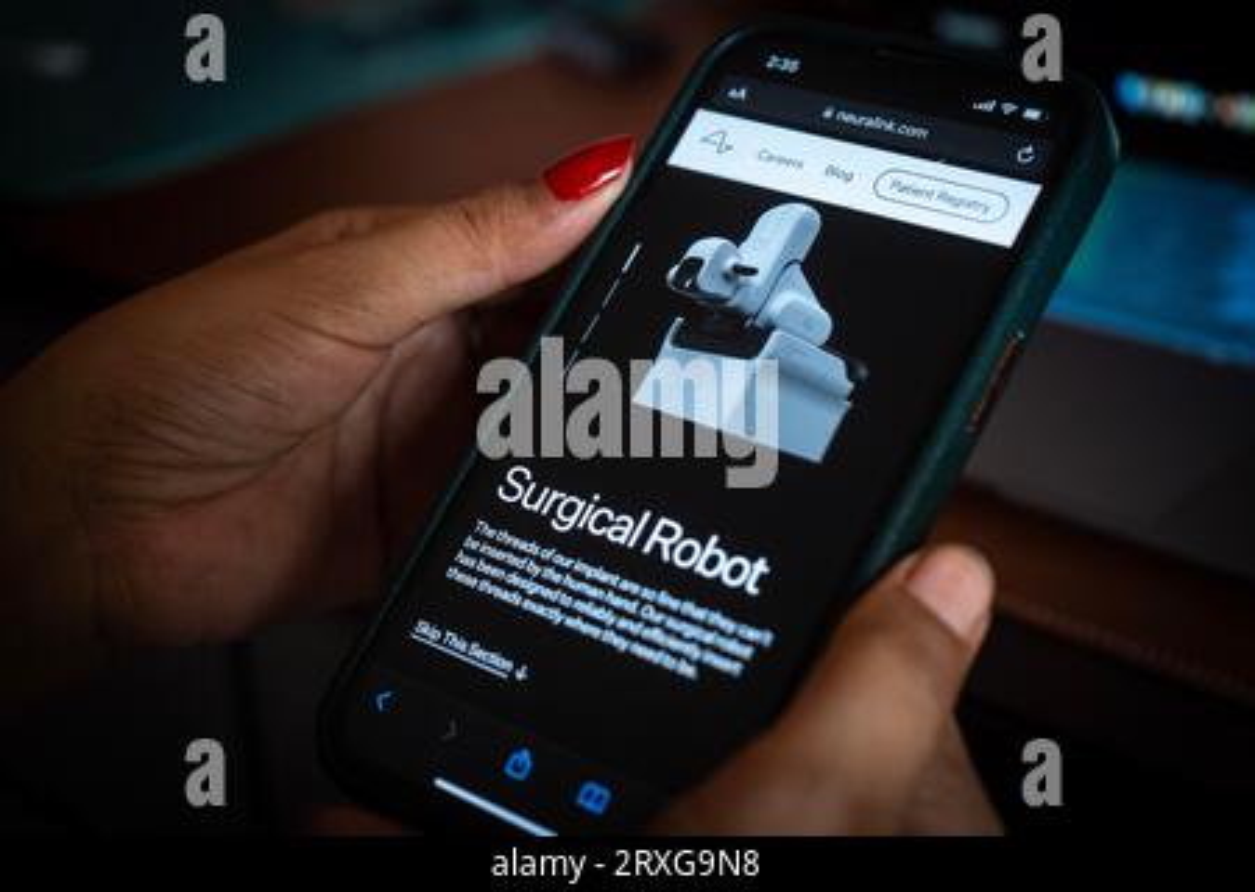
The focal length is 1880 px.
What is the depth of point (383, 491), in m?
0.36
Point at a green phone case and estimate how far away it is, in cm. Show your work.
Location: (955, 411)
Opposite edges: (319, 723), (1116, 149)
Span in pixels = √((1116 − 319)² + (723 − 149)²) = 982 px
Real span ≈ 14.5 cm
Distance from the camera = focal length × real span ÷ span in pixels = 1880 × 14.5 ÷ 982 = 27.8 cm
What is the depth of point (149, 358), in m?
0.32
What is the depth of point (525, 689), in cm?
28.1
